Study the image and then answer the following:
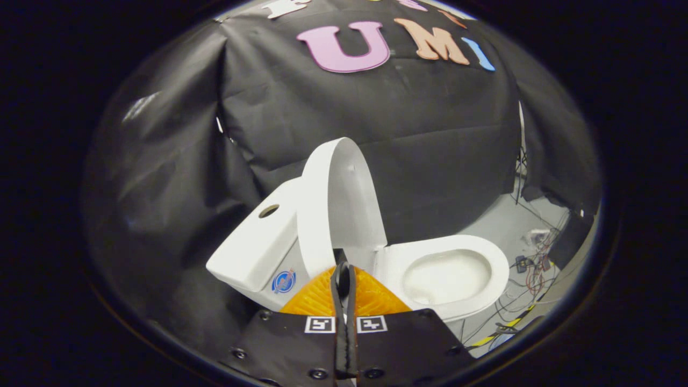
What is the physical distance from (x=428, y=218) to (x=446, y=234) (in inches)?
8.57

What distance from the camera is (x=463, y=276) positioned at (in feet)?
1.315

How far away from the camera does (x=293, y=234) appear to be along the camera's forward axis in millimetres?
276

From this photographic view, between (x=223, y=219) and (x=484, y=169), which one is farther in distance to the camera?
(x=484, y=169)

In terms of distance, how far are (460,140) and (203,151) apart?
913 millimetres

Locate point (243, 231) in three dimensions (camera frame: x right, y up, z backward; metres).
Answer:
(-0.191, -0.064, -0.275)

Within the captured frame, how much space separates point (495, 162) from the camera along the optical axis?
2.155ft

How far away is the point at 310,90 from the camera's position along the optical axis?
1.578 feet

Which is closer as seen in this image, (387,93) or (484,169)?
(387,93)

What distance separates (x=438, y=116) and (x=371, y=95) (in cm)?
27.4

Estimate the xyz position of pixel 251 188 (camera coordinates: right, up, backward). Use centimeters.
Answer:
(-31.4, 4.5, -50.8)

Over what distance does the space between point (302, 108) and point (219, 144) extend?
0.313 m

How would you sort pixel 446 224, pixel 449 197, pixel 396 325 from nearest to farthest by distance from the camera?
pixel 396 325 < pixel 449 197 < pixel 446 224

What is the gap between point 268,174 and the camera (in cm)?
58.7

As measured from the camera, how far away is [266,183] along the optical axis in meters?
0.587

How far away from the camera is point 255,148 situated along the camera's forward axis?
54.1cm

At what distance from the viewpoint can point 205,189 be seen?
1.082 ft

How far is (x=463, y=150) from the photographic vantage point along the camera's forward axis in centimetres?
61.9

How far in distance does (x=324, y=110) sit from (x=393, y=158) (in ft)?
1.053

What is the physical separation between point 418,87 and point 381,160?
14.51 inches

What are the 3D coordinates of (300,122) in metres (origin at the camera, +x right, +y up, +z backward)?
(-0.167, 0.309, -0.540)

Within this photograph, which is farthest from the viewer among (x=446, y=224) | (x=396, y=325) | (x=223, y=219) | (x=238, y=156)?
(x=446, y=224)

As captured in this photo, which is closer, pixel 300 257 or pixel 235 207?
pixel 300 257
